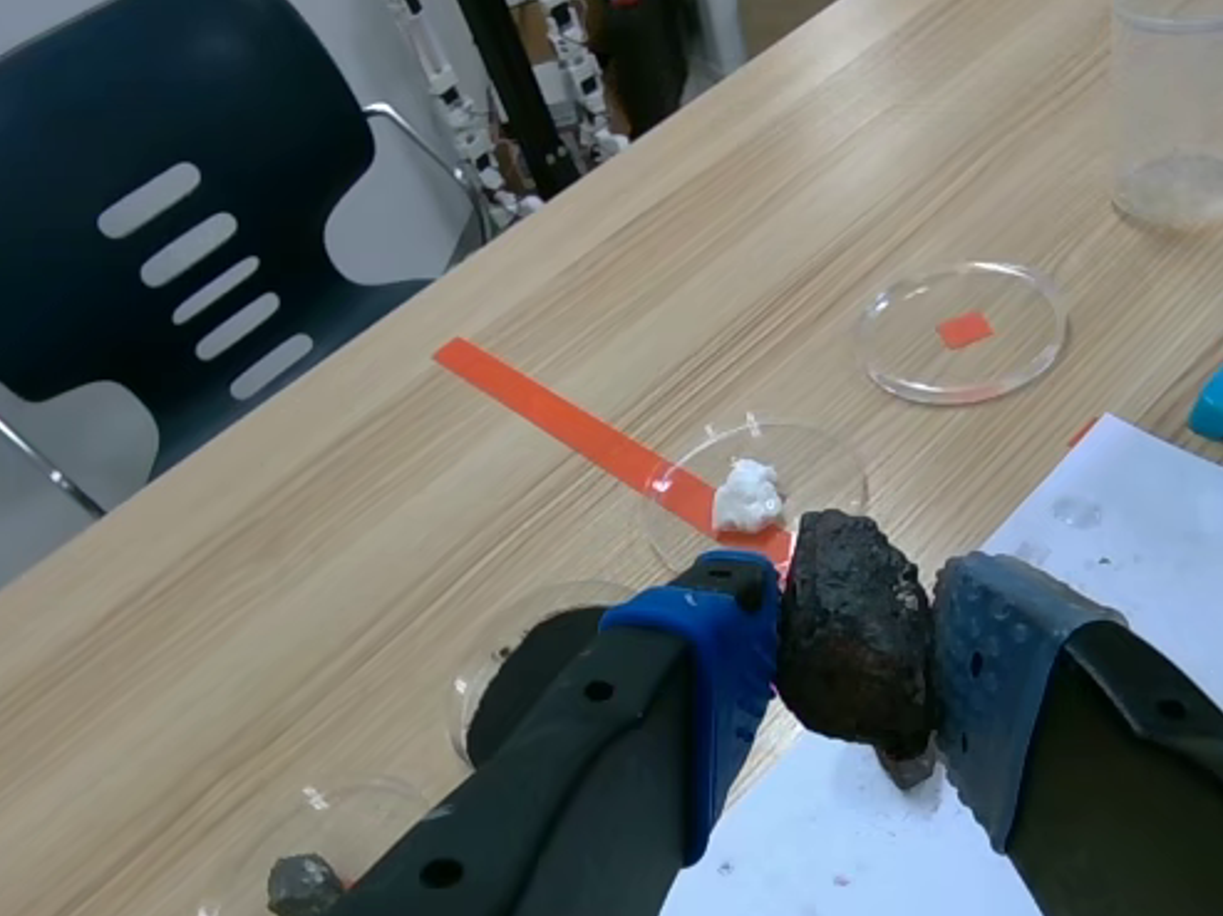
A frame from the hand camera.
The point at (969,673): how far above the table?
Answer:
17.8 centimeters
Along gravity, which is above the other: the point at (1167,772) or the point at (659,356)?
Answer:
The point at (1167,772)
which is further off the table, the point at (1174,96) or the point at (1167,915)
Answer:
The point at (1167,915)
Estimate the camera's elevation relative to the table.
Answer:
28.7 centimeters
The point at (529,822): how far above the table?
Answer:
21.7 centimeters
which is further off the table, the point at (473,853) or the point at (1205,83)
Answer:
The point at (473,853)
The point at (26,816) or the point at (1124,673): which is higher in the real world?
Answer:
The point at (1124,673)
